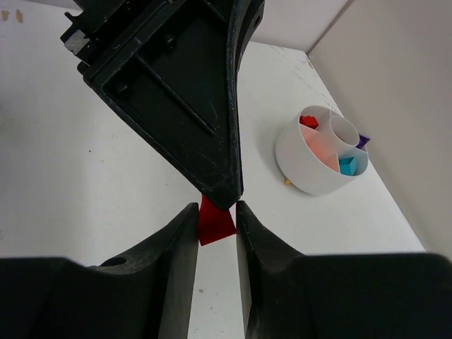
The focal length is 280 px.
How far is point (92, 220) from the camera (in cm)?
34.2
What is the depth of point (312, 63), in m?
0.818
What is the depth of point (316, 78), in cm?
75.5
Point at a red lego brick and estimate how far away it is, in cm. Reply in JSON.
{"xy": [308, 120], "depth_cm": 47.2}
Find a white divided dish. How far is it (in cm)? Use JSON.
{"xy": [308, 152], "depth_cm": 43.5}
